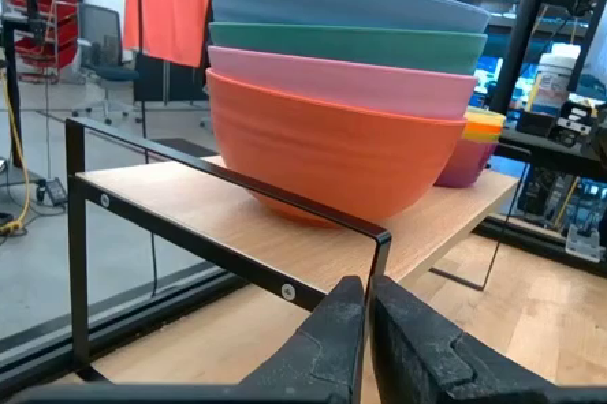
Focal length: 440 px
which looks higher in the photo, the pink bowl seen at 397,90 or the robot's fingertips The pink bowl seen at 397,90 is higher in the photo.
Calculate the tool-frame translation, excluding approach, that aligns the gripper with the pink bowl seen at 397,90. You'd move 1.9 cm right and 4.5 cm up.
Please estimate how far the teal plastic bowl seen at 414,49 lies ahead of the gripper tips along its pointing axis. Estimated 10.3 cm.
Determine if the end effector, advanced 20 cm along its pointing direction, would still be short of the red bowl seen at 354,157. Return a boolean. False
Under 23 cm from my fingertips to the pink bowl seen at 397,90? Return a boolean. True
